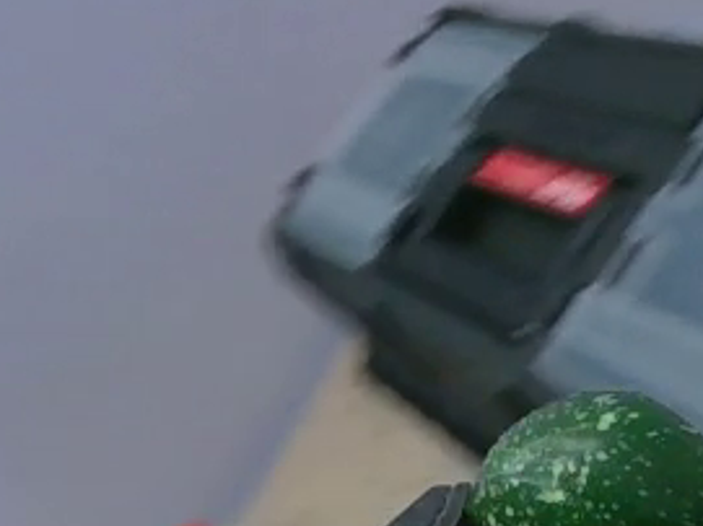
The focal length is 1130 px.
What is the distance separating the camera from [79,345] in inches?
33.61

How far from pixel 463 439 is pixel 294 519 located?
1.011 ft

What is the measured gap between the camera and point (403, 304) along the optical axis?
19.44 inches

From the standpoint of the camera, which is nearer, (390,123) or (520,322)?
(520,322)

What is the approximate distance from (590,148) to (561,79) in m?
0.061

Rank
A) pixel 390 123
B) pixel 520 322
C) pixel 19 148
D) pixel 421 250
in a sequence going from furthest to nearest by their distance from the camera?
pixel 19 148 > pixel 390 123 > pixel 421 250 > pixel 520 322

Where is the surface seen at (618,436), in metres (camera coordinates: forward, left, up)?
(0.127, -0.030, -0.020)

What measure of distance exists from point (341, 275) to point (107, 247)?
35.1cm

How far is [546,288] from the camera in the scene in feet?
1.386

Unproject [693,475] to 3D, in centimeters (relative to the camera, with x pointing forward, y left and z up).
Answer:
(12.5, -3.9, -2.5)

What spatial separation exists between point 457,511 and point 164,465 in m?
0.783

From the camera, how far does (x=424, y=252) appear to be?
19.87 inches

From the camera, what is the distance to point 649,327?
14.38 inches

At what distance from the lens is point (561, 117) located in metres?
0.486

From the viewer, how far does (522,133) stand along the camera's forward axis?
50.1cm

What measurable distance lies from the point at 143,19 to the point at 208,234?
0.532 ft

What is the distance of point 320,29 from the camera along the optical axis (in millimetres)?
932

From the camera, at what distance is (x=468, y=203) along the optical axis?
20.14 inches

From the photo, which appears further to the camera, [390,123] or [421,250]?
[390,123]

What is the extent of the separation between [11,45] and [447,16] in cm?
33.1

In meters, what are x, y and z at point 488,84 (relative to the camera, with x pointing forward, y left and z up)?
(0.552, -0.068, 0.088)

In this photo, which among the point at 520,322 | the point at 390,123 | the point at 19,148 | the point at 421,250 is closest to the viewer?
the point at 520,322
